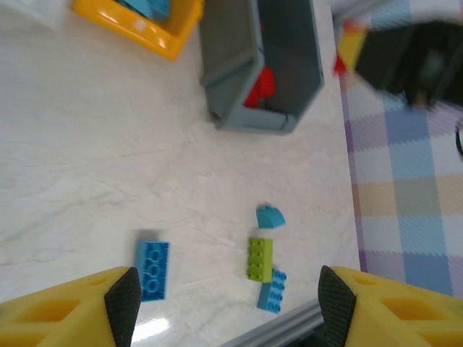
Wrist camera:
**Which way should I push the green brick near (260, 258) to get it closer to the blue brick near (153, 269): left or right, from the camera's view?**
left

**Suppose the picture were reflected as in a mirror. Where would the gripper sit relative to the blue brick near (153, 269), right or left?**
left

